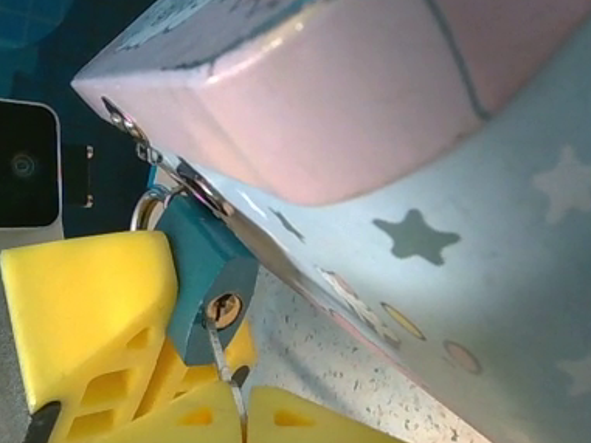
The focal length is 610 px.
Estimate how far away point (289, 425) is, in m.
0.078
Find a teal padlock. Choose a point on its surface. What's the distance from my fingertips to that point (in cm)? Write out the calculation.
Where the fingertips would meet: pixel (247, 418), depth ≈ 9.3 cm
Teal padlock: pixel (216, 268), depth ≈ 11.4 cm
Ahead = object depth − fingertip depth = 11.4 − 9.3 = 2.1 cm
Right of the fingertips ≈ -0.5 cm
Down from the fingertips ≈ -2.1 cm
Distance = √(ahead² + right² + down²) = √(2.1² + (-0.5)² + (-2.1)²) = 3.0 cm
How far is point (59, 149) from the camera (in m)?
0.203
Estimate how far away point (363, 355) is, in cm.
24.9
